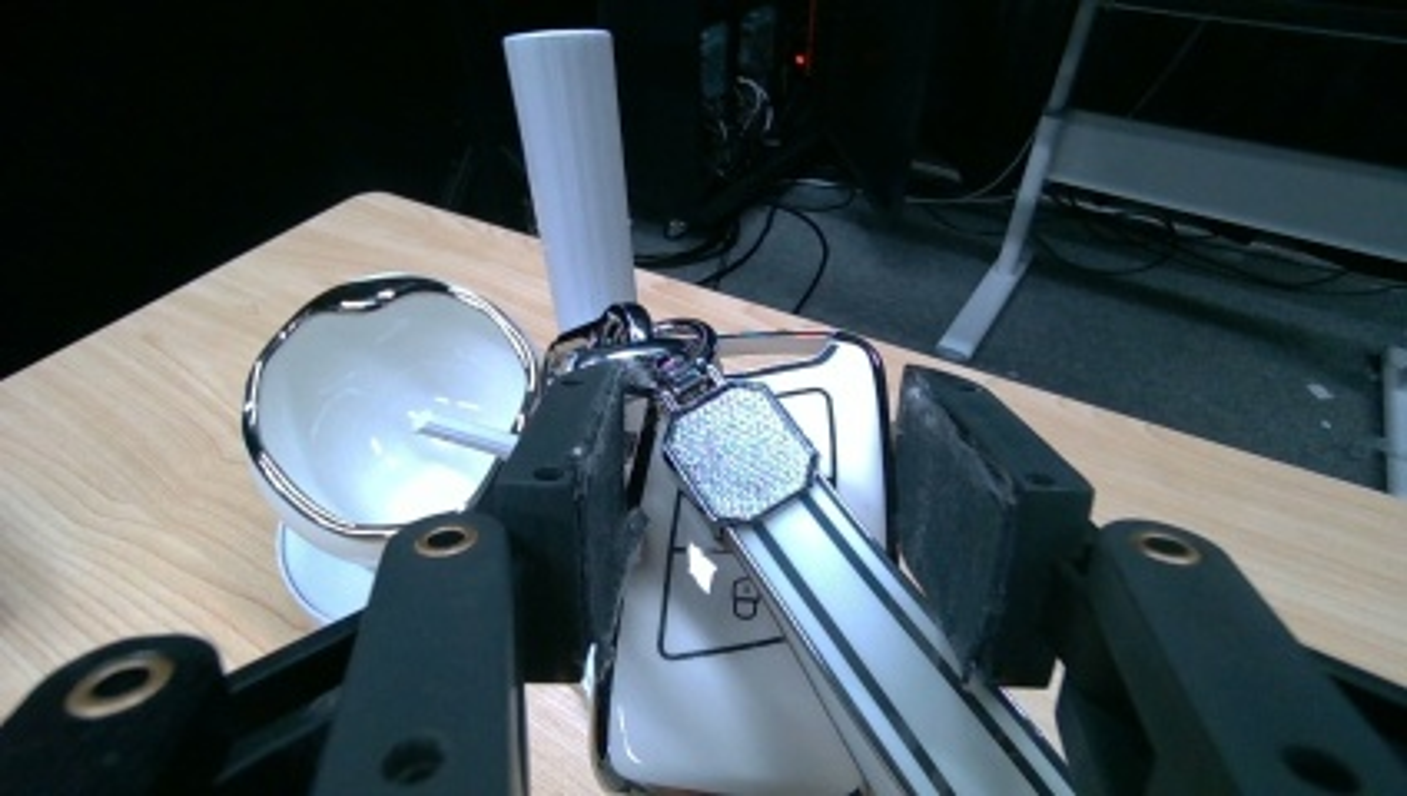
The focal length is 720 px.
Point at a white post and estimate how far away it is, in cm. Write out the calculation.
Location: (572, 167)
Edge pixels: (528, 183), (623, 173)
Span in pixels = sqrt((623 - 528)^2 + (183 - 173)^2) = 96 px
Physical span: about 2.0 cm
Depth = focal length * physical span / span in pixels = 720 * 2.0 / 96 = 15.0 cm
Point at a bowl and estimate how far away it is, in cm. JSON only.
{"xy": [373, 399], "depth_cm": 35.6}
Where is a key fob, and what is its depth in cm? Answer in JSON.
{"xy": [741, 456], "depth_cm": 9.8}
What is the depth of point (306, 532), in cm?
29.8
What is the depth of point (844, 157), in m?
1.850
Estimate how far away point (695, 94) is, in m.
1.515
